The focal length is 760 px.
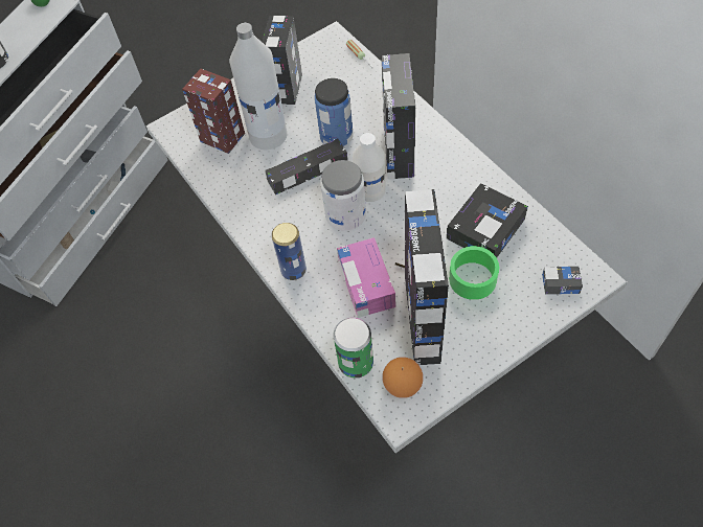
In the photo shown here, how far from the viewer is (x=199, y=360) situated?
2.305m

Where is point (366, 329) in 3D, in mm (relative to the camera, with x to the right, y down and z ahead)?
(26, 115, 1316)

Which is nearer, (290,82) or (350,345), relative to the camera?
(350,345)

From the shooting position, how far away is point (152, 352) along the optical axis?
232.7 cm

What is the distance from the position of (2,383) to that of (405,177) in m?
1.479

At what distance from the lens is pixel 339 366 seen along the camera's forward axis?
139.5 centimetres

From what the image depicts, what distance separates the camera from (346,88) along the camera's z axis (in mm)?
1586

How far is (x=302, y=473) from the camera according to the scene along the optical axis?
2.104 meters

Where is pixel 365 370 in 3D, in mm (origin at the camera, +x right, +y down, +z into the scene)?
(25, 195, 1382)

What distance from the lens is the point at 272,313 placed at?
237.7cm

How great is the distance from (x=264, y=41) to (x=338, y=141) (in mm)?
270

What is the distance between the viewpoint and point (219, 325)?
7.757ft

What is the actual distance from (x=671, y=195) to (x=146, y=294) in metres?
1.567

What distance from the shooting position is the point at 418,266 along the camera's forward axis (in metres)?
1.185

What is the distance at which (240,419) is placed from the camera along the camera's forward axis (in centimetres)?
219.6

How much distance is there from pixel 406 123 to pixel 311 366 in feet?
3.278

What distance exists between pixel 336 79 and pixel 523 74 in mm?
615

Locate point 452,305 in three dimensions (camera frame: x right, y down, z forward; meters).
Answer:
(0.193, 0.081, 1.469)

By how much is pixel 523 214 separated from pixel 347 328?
457mm
